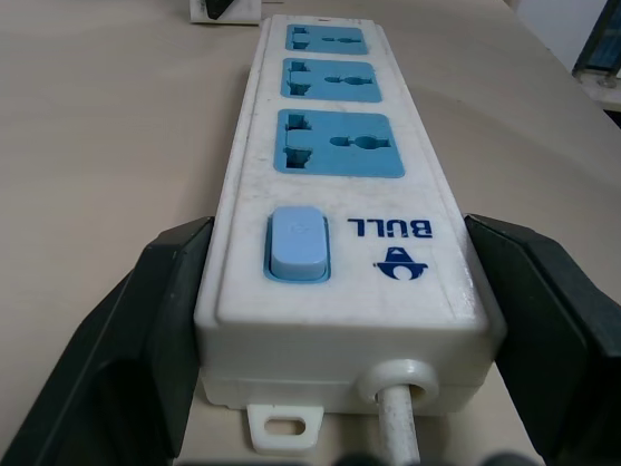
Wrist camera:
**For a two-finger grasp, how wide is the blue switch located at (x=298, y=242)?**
About 0.01m, judging by the image.

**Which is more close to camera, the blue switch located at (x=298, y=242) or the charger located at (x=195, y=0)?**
Looks like the blue switch.

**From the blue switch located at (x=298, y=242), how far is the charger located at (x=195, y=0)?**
It's about 0.21m.

